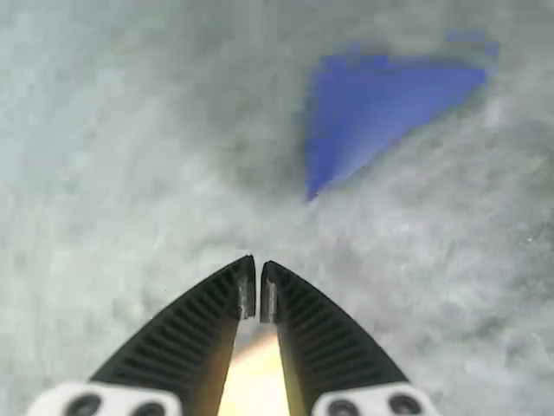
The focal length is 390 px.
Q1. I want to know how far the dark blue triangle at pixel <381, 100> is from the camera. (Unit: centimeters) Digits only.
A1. 12.2

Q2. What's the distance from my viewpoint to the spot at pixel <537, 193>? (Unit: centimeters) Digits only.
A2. 12.9

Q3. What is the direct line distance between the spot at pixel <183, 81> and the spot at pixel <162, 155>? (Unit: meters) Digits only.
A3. 0.027

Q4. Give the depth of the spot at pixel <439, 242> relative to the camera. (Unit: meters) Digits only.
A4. 0.141

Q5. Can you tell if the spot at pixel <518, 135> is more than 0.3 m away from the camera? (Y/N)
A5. N

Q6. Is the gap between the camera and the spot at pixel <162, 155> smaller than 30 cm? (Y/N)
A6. Y

